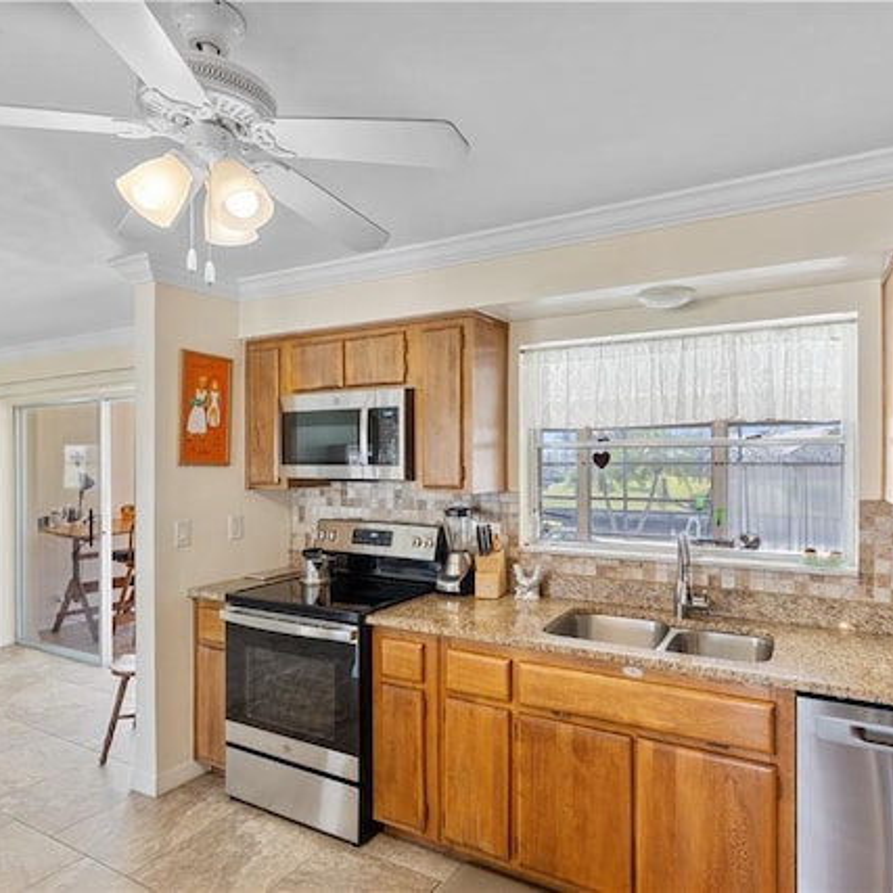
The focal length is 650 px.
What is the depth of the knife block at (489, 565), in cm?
283.0
